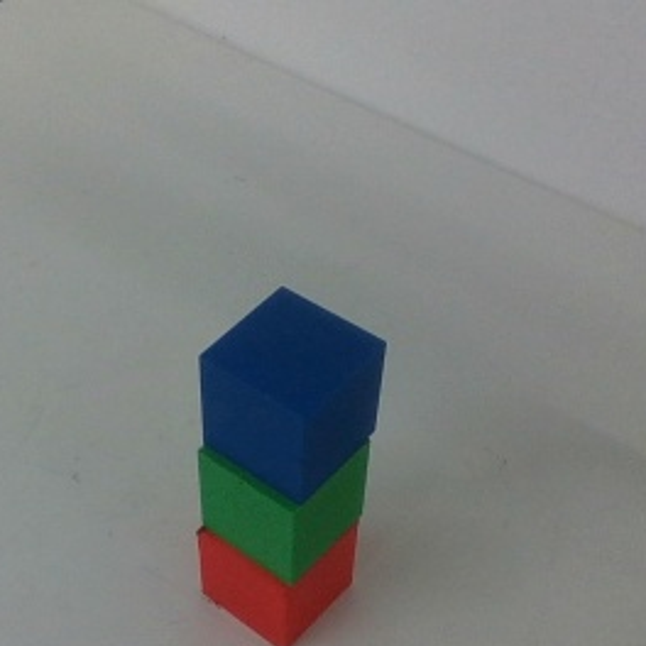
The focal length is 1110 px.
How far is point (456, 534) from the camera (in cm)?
53.2
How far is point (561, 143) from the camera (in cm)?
67.8
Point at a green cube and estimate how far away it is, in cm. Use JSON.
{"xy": [280, 529], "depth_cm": 42.8}
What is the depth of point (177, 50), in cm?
79.9
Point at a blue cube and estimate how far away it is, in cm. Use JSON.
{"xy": [292, 368], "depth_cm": 38.6}
